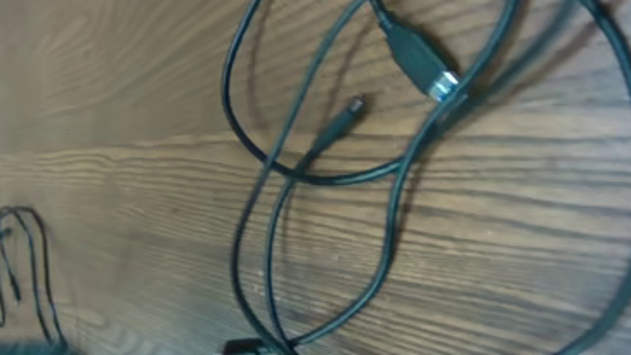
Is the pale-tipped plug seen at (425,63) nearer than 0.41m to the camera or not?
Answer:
yes
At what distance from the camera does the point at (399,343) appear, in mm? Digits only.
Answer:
263
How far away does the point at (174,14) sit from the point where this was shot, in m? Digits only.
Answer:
0.381
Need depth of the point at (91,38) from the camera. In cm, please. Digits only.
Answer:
48.5
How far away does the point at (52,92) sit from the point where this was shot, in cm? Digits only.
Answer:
56.7
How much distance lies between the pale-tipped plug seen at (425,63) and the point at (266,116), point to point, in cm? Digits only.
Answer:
11.2
